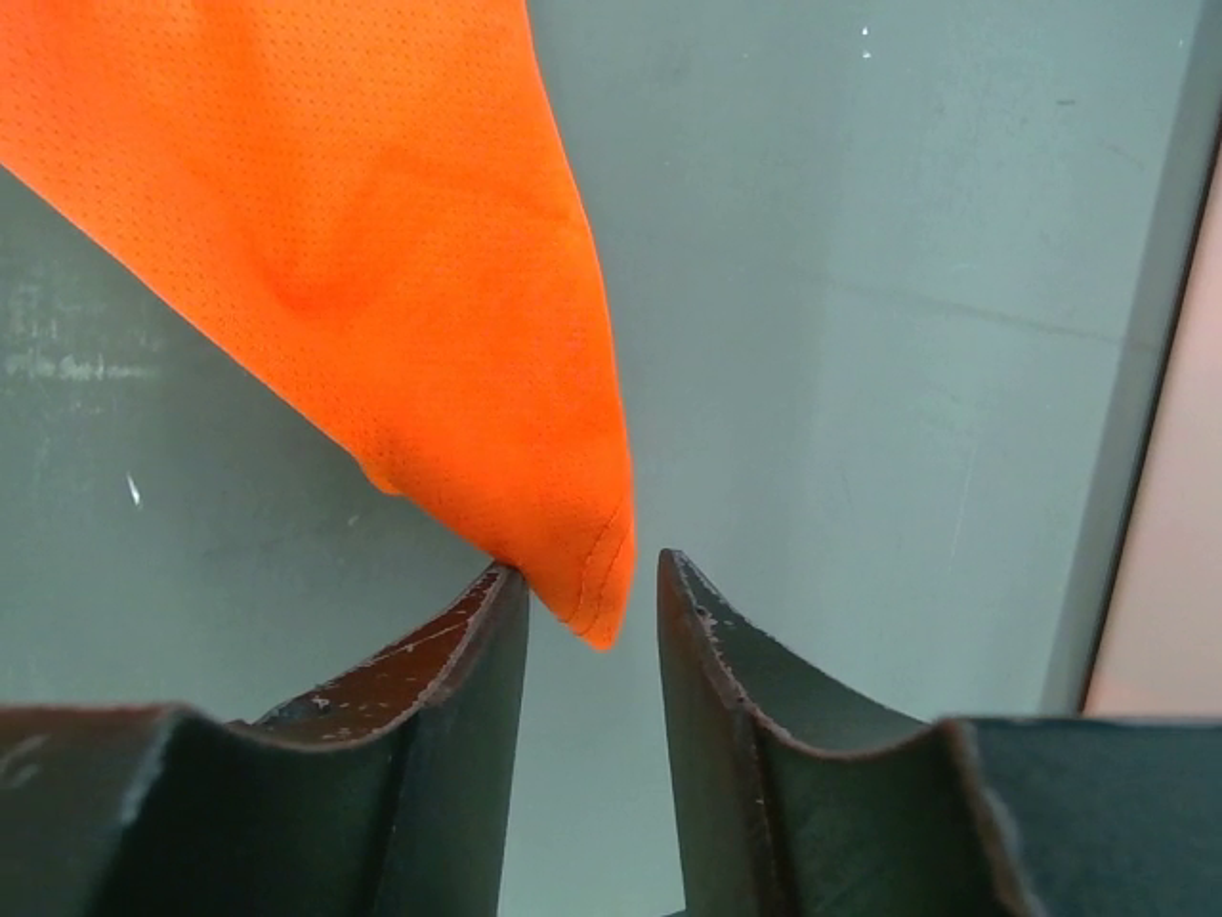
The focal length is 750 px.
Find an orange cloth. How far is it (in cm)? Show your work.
Location: (329, 176)
Endpoints: (259, 378), (533, 57)
Size in the image = √((533 − 259)² + (378 − 57)²) = 422 px
Actual size ≈ 7.4 cm
Distance = focal length × actual size ÷ size in the image = 750 × 7.4 ÷ 422 = 13.2 cm
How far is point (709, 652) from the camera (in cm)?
9.3
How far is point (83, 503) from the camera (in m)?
0.13
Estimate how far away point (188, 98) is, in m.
0.11
